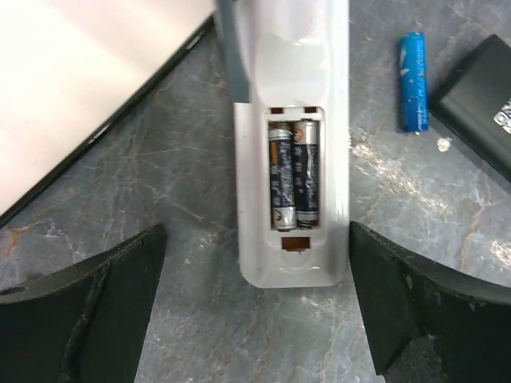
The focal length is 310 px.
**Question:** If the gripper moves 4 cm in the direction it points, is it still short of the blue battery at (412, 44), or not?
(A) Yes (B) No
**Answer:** A

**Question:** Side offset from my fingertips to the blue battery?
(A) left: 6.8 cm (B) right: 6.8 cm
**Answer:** B

